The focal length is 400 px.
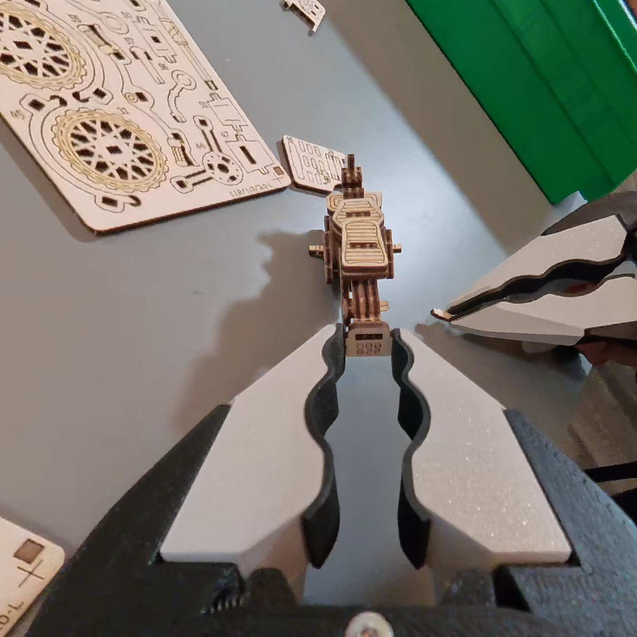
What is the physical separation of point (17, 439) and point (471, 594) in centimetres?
11.5

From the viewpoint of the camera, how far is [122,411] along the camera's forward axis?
0.411 feet

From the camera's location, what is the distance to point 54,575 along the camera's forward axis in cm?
9.9

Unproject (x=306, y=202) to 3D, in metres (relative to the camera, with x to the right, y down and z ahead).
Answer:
(-0.004, -0.054, 0.204)

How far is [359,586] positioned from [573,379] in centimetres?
22.4

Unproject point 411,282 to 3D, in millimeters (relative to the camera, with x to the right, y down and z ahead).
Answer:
(53, -18, 218)

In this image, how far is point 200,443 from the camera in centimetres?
8.6

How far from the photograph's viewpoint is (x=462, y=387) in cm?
9.6

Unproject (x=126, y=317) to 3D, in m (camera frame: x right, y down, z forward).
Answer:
(-0.059, 0.001, 0.139)

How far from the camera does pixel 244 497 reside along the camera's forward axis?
0.072m

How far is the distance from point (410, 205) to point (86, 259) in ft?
0.576

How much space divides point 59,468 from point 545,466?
0.120 meters

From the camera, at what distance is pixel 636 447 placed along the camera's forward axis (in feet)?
5.551

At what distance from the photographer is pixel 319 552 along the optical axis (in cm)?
7.1

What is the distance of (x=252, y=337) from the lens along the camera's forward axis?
0.157 meters

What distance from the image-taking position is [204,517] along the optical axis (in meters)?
0.069
